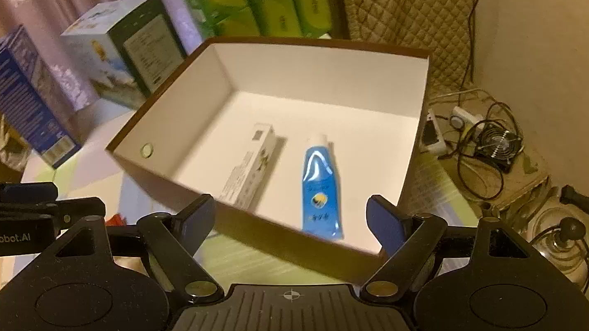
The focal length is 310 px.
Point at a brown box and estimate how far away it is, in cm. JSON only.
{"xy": [352, 92], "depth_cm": 42.5}
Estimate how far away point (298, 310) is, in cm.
5.1
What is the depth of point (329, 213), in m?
0.333
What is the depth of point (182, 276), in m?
0.061
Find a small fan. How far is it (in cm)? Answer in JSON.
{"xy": [499, 145], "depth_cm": 64.7}
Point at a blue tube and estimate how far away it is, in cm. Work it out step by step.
Pixel: (320, 187)
Opposite edges: (302, 189), (337, 185)
Apparent span = sqrt((337 - 302)^2 + (189 - 185)^2) = 35 px
Physical span ≈ 4.1 cm
Distance = focal length * physical span / apparent span = 310 * 4.1 / 35 = 36.3 cm
